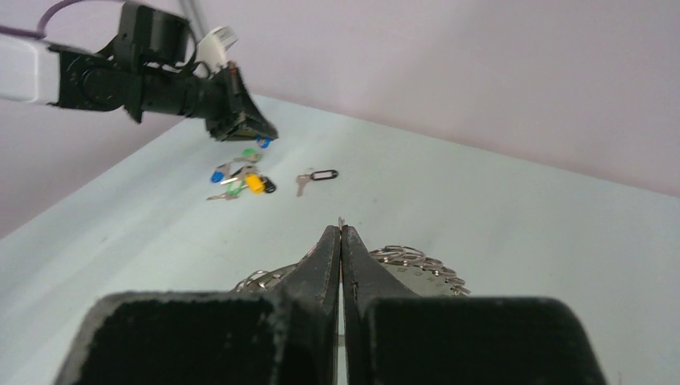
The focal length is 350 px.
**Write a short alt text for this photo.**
Robot grippers over a table with scattered keys

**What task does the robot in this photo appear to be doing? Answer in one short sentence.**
It seems to be picking up or sorting keys on a table.

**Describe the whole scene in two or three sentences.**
A pale tabletop stands against a plain, light wall, with some keys and colourful tags lying on it. A second robot arm with a dark gripper reaches in from the upper left, above the keys. In the foreground, dark gripper fingers partly cover a light object with a twisted, rope-like rim.

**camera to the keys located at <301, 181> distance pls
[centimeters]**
Its depth is about 59.9 centimeters.

